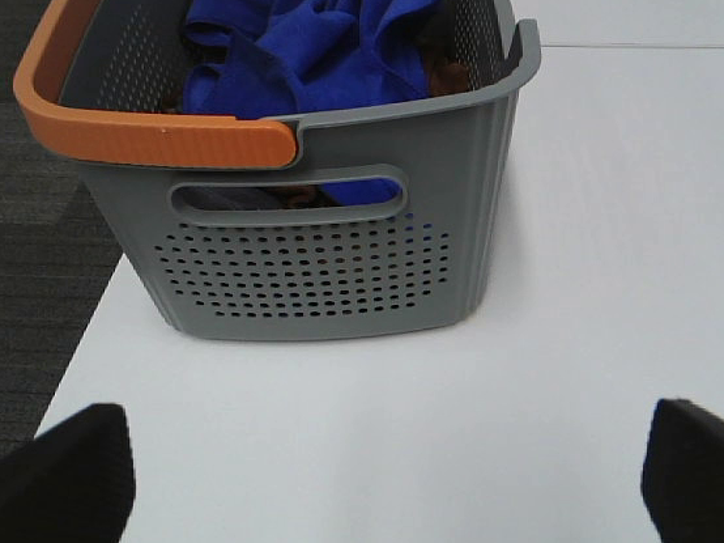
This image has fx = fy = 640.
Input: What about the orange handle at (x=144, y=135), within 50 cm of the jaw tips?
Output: Yes
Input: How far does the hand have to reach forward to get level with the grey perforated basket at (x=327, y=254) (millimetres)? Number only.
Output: 250
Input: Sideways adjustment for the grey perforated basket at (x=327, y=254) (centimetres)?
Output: left 3.2
